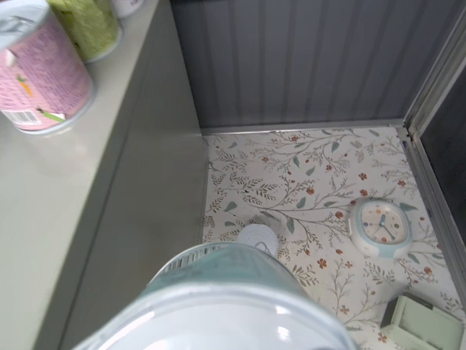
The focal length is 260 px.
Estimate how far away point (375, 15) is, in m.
0.485
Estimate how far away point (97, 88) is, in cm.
23.8
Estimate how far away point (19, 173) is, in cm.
19.6
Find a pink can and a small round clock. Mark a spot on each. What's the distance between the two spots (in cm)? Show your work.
Pink can: at (11, 49), depth ≈ 16.9 cm
Small round clock: at (380, 226), depth ≈ 47.7 cm
Gap in the image plane ≈ 44.1 cm
Depth gap = 47.7 - 16.9 = 30.8 cm
Total distance = √(gap in the image plane² + depth gap²) = √(44.1² + 30.8²) = 53.8 cm
